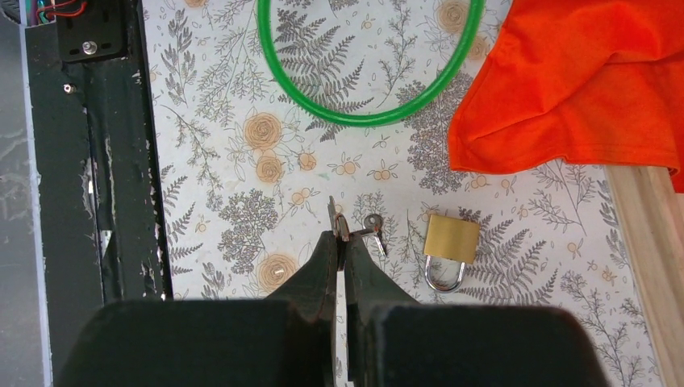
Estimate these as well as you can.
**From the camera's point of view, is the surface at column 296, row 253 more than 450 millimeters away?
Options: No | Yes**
No

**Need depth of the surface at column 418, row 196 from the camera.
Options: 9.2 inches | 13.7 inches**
13.7 inches

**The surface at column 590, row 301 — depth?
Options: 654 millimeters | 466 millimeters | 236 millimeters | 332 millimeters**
332 millimeters

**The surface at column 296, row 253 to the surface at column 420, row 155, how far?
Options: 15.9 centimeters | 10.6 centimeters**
15.9 centimeters

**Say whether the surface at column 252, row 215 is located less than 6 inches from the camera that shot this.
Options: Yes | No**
No

